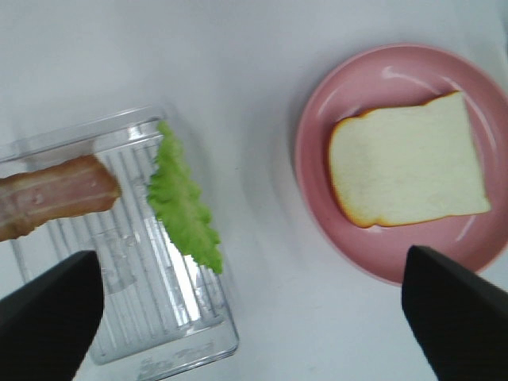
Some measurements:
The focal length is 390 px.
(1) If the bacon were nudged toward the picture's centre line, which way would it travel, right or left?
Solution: Right
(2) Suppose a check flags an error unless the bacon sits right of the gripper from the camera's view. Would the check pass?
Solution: No
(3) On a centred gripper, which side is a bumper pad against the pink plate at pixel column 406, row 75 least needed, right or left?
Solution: Left
